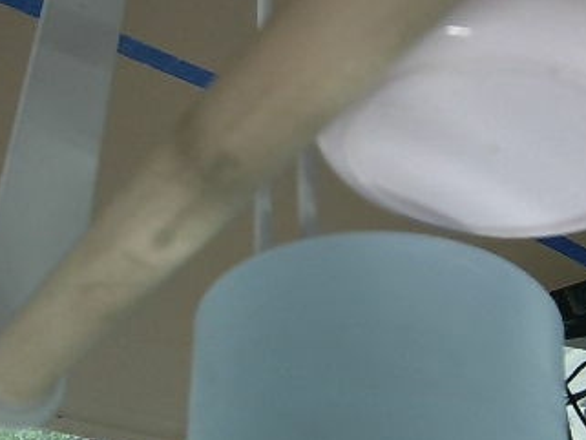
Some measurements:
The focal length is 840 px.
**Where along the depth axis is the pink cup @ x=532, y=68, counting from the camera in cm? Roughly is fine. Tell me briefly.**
About 11 cm.

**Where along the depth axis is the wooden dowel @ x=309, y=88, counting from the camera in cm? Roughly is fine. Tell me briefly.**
About 9 cm.

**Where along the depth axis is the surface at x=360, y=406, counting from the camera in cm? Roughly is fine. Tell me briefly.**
About 10 cm.

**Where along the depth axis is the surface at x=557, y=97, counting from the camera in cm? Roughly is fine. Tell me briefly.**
About 11 cm.

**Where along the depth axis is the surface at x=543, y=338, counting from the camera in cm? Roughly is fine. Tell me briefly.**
About 11 cm.

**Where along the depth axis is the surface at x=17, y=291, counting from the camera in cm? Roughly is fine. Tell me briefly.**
About 17 cm.

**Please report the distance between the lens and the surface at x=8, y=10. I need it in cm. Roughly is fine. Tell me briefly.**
Roughly 30 cm.

